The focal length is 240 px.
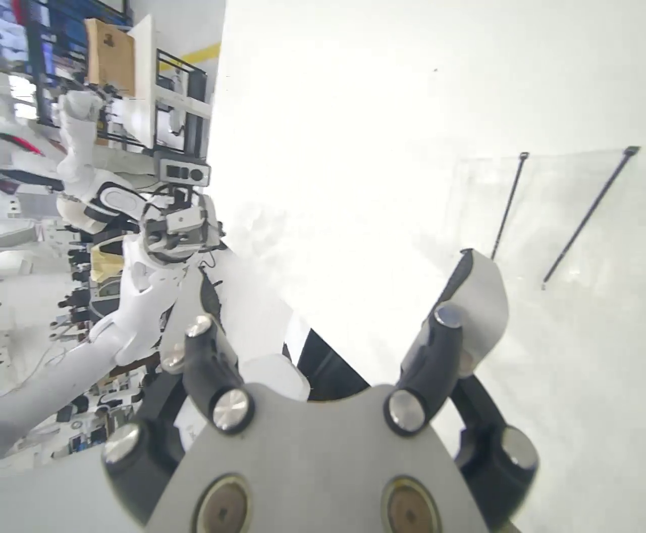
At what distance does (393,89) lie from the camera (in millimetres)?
261

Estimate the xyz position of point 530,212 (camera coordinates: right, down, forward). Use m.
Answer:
(0.169, -0.034, 0.189)

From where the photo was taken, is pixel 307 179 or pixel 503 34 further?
pixel 307 179

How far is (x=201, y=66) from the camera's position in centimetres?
190.8

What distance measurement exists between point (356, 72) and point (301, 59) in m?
0.124

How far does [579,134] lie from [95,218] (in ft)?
7.277

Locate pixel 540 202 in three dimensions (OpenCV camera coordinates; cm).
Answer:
(17.3, -4.2, 18.5)

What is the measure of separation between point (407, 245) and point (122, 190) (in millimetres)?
1875

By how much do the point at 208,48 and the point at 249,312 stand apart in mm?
2157

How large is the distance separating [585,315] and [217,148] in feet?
2.256

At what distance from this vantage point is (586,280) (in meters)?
0.171

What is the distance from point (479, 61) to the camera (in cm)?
20.6

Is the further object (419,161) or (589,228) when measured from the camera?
(419,161)

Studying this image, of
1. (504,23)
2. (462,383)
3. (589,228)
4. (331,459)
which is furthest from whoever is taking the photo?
(504,23)

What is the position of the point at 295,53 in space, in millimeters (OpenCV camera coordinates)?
(-49, -319, 361)

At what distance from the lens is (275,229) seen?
16.83 inches

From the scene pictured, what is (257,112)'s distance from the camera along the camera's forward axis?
442 millimetres

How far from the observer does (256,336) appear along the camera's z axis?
1.874 metres

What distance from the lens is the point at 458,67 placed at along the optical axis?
8.55 inches

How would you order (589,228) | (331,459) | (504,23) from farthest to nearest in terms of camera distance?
(504,23)
(589,228)
(331,459)

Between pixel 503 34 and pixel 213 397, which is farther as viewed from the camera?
pixel 503 34

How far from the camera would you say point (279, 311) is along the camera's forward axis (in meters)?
1.618

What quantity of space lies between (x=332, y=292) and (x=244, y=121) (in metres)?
0.407
